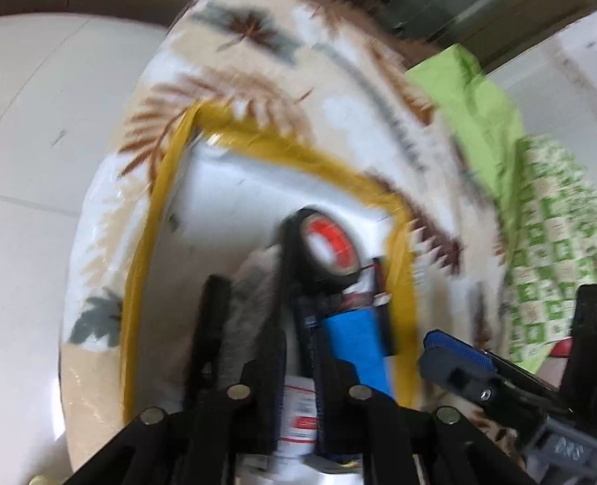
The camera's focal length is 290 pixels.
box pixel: (149, 244)
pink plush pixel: no pink plush in this image
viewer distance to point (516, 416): 0.083 m
